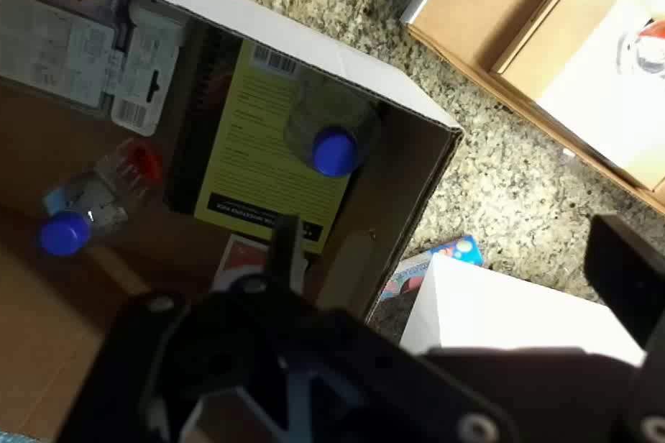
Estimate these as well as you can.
Query: I'm curious how wide the blue cap at (336,152) is. (Unit: centimeters) Number only.
Result: 2.9
Query: I'm trying to tell which is farther from the camera, the yellow notebook at (246,156) or the blue cap at (336,152).
Result: yellow notebook
Query: What is the distance between the camera and the cardboard tray at (520,94), in centimeters? Number only.
Result: 53.9
